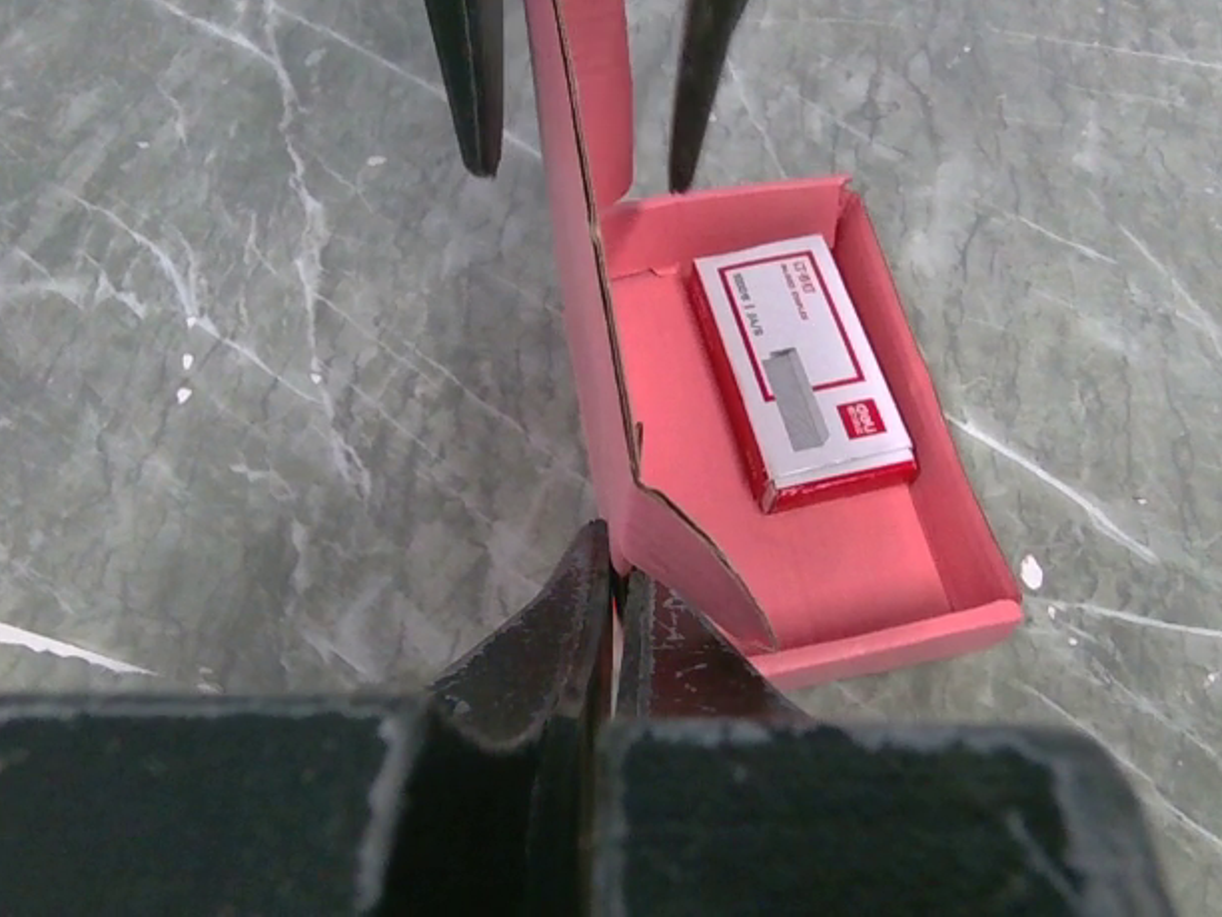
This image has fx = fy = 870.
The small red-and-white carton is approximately 4.0 cm in width.
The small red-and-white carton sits 21.2 cm from the camera.
